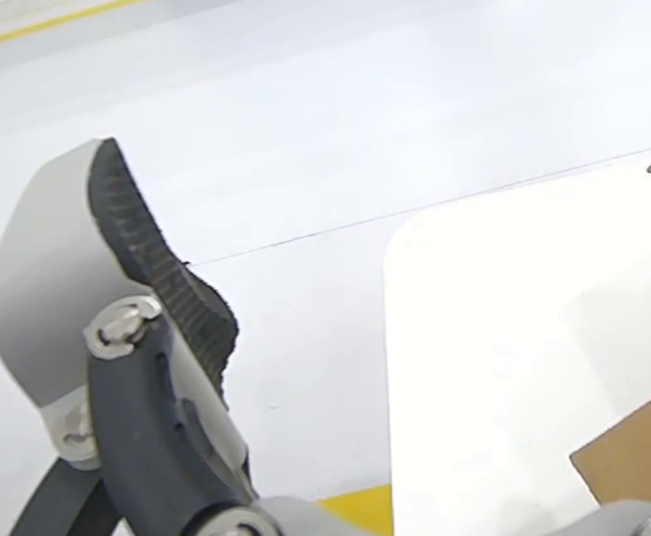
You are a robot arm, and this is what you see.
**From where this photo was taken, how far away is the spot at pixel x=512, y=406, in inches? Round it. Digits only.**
17

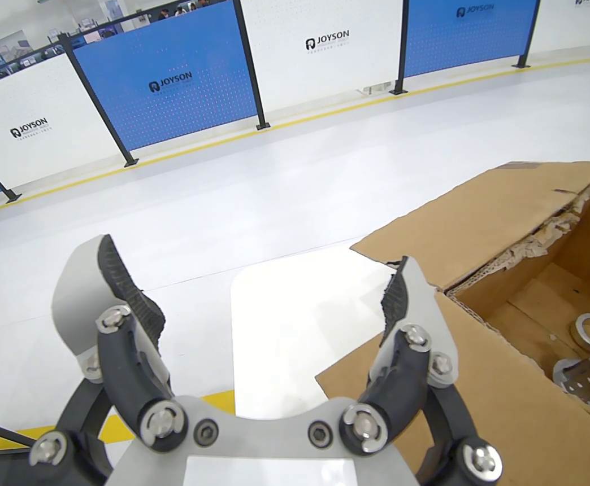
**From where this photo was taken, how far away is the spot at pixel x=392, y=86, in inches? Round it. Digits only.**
113

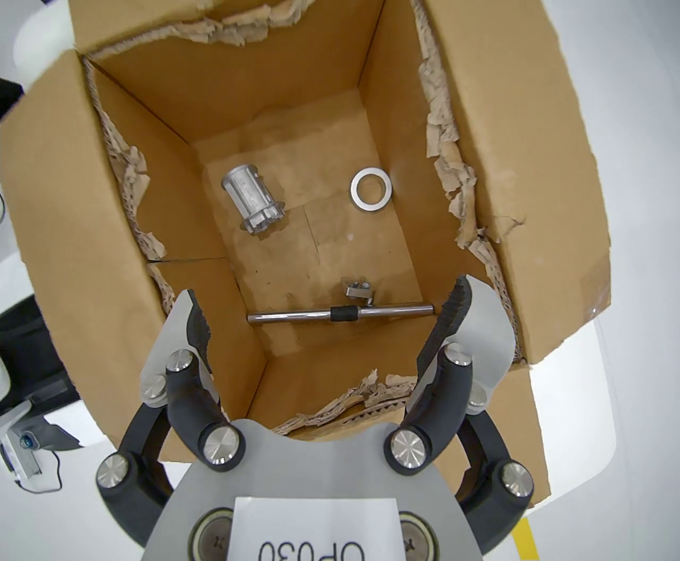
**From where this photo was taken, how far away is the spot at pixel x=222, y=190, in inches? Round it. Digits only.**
13

